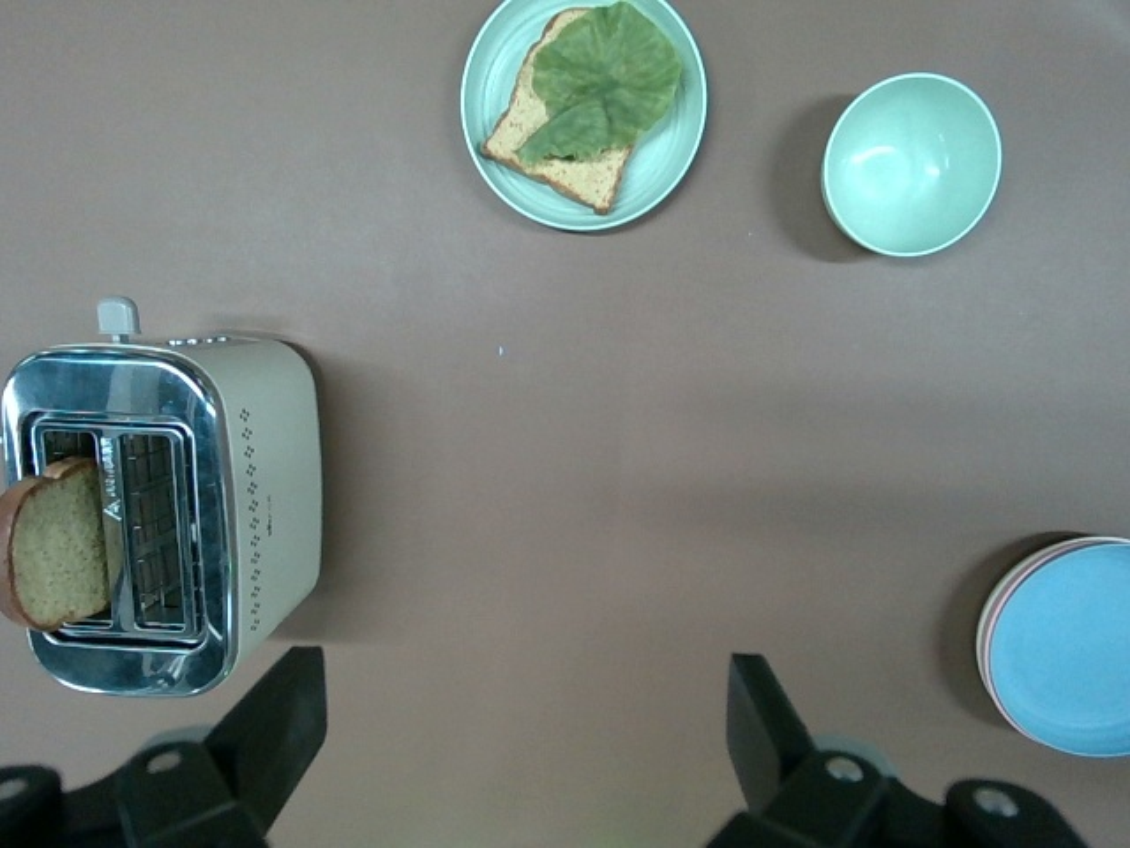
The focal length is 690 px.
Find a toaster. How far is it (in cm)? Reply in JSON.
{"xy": [198, 428], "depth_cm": 44.6}
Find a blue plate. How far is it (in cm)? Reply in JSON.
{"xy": [1062, 631], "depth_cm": 61.4}
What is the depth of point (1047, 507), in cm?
61.4
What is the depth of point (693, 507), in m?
0.62
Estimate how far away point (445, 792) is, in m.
0.69
